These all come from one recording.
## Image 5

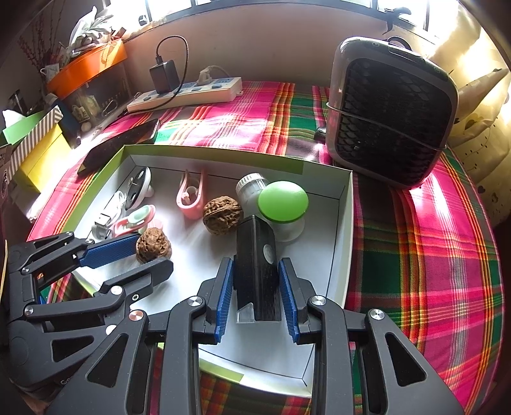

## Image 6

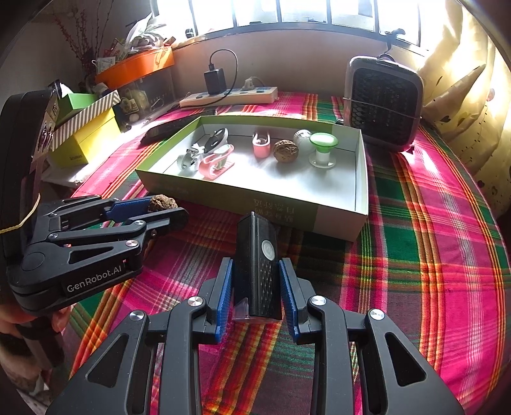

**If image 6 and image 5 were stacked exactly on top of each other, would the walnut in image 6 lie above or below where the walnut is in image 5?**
above

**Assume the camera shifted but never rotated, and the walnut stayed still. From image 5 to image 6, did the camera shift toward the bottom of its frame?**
yes

